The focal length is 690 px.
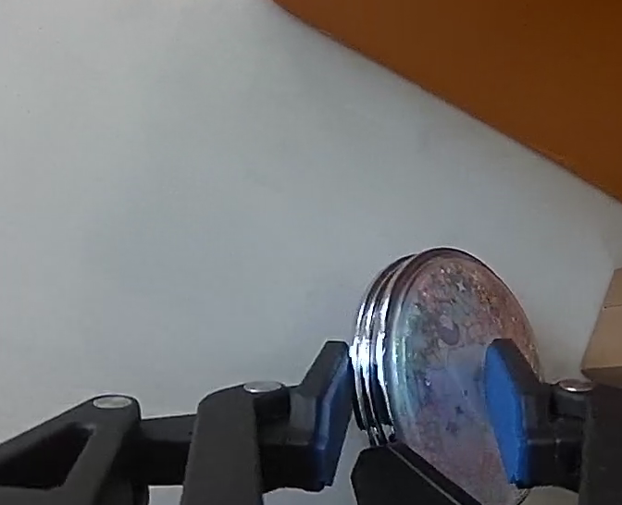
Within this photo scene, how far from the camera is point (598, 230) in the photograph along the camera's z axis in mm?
228

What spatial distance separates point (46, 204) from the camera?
152mm

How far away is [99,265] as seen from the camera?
0.509 ft

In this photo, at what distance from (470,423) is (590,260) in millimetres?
97

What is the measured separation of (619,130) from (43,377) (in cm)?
17.2

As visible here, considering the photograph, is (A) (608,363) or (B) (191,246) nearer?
(B) (191,246)

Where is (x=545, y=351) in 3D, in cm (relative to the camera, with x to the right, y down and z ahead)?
(7.3, 3.2, 20.8)

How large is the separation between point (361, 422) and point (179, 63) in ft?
0.33

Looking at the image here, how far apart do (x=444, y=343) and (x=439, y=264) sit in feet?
0.06

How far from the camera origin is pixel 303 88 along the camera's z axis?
187mm

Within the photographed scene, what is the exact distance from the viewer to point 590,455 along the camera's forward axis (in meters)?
0.08

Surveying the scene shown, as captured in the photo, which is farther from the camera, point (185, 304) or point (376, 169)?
point (376, 169)

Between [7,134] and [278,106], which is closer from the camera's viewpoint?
[7,134]

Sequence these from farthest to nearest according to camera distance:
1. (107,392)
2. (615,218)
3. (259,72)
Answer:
(615,218) > (259,72) > (107,392)

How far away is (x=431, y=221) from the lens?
198 millimetres

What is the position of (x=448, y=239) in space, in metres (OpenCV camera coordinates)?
(0.040, -0.004, 0.199)

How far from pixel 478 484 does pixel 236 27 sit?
13.3 centimetres

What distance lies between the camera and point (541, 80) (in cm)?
18.2

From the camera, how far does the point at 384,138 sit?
0.641ft

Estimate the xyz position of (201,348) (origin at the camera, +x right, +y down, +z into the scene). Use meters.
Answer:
(-0.026, 0.023, 0.162)

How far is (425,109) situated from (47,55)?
4.35 inches

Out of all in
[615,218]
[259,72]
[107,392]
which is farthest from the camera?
[615,218]

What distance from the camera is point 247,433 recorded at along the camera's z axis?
0.09 m
